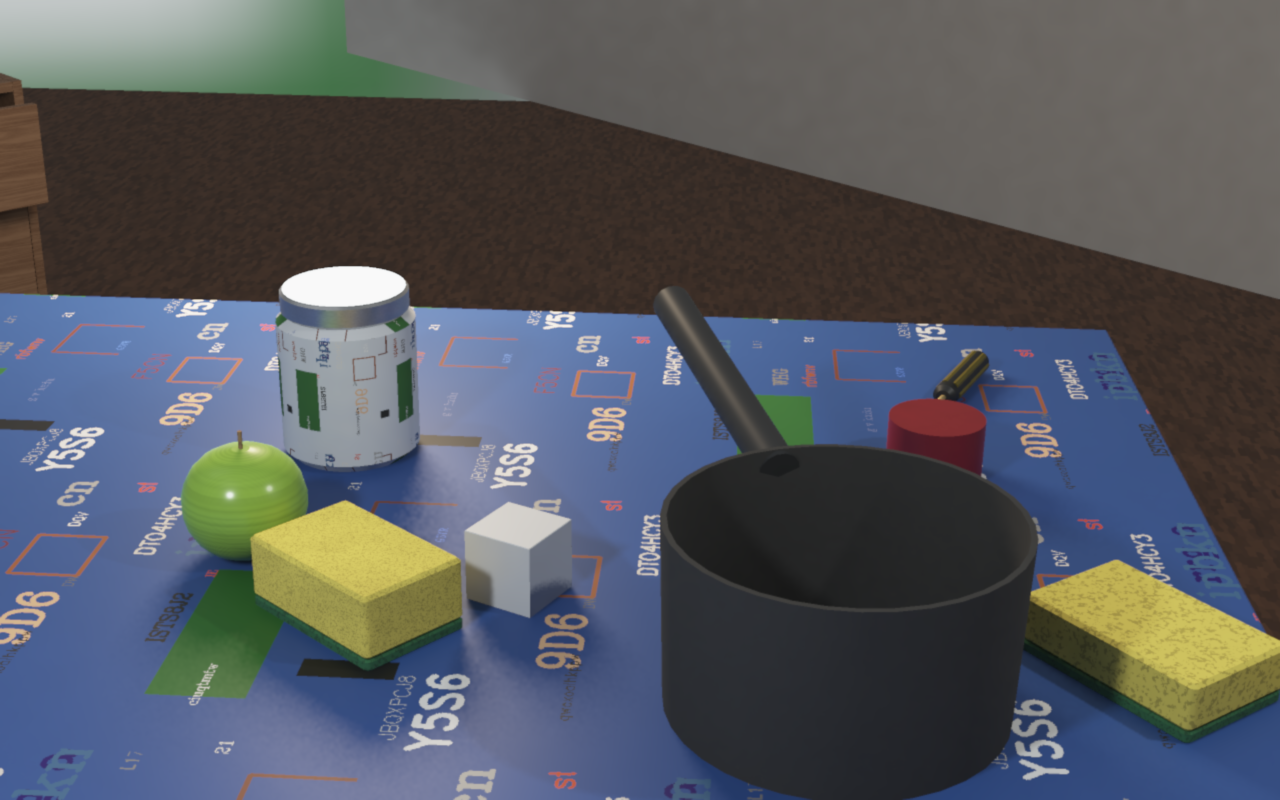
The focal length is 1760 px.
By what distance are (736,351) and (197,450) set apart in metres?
0.389

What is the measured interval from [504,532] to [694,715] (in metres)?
0.169

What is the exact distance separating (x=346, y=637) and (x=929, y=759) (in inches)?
11.32

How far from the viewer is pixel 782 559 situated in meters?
0.892

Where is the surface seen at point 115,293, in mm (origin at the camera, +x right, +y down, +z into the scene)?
(-1103, -224, 3698)

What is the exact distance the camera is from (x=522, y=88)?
5.417 metres

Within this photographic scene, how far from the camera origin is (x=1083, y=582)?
0.880 metres

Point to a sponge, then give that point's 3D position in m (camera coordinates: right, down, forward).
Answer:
[1153,649], at (0.239, 0.116, 0.820)

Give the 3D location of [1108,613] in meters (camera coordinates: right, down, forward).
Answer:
(0.227, 0.103, 0.851)

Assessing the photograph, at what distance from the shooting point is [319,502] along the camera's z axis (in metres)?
1.024

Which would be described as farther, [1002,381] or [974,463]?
[1002,381]

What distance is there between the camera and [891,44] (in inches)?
170.86

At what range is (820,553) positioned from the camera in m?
0.894

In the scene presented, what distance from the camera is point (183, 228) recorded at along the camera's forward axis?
13.559 ft

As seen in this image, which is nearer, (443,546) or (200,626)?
(200,626)

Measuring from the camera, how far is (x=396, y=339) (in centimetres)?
104.3

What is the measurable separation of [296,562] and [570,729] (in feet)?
0.551

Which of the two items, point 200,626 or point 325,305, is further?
point 325,305

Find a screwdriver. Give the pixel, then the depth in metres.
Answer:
(962, 376), 1.178 metres
